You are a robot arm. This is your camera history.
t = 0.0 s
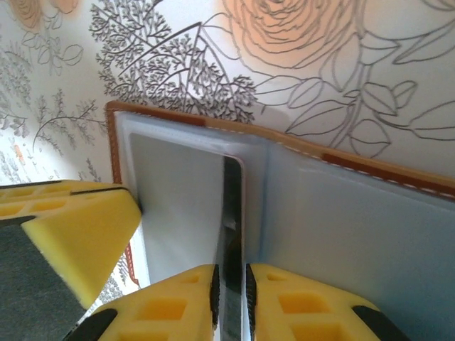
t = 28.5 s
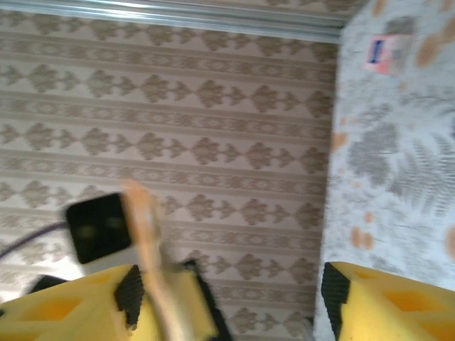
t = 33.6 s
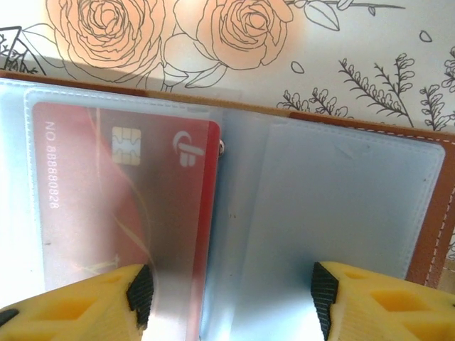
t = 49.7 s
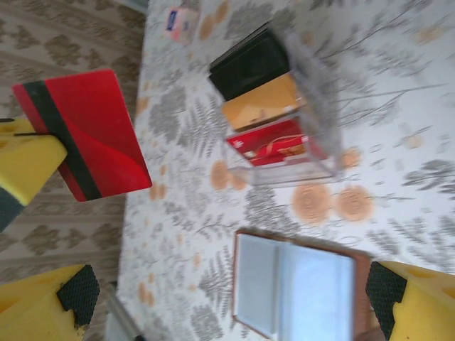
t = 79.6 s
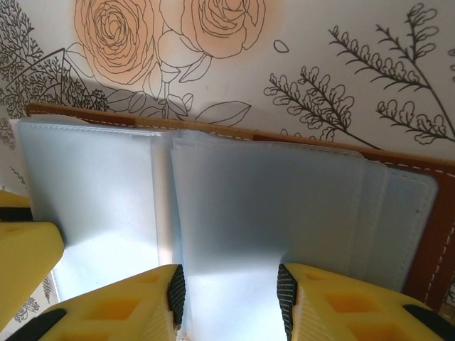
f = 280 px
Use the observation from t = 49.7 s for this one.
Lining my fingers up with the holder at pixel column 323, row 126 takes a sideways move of 0.079 m to the right.
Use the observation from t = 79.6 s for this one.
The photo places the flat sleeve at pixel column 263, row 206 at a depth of 0.084 m.
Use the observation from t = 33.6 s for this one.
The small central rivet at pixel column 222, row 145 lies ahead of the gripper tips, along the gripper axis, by 0.010 m.
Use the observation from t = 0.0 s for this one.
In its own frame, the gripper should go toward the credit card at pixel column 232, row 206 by 0.000 m to the left and 0.025 m up.
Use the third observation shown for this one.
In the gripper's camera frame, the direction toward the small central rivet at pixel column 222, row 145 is up.
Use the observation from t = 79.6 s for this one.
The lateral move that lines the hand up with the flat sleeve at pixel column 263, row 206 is 0.009 m to the right.
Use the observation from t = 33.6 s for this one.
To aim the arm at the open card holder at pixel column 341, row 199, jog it 0.033 m to the right and 0.027 m up.
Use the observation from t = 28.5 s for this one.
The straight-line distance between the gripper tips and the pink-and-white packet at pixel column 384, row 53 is 0.429 m.
